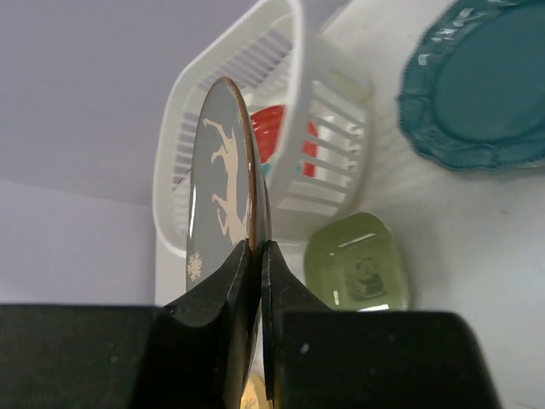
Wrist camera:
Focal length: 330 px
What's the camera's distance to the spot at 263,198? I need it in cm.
14.6 cm

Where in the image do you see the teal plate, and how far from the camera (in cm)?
477,85, 33.5 cm

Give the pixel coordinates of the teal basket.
teal basket not found

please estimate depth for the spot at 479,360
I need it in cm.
3.3 cm

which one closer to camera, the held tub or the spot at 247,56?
no held tub in this image

